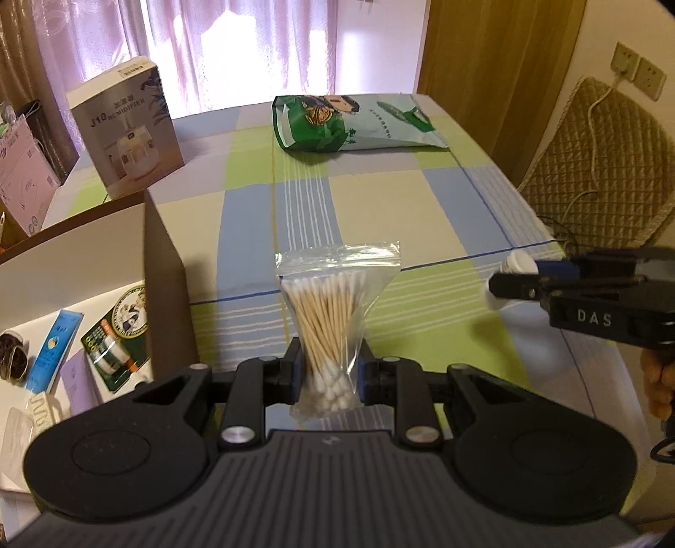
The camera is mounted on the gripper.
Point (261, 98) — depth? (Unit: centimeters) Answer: 136.0 centimeters
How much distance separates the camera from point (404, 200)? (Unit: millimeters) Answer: 419 millimeters
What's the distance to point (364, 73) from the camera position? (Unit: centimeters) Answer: 100.6 centimeters
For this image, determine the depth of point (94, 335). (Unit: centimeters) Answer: 27.9 centimeters
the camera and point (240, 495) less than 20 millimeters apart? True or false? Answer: false
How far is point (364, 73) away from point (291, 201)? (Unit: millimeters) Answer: 889 millimeters
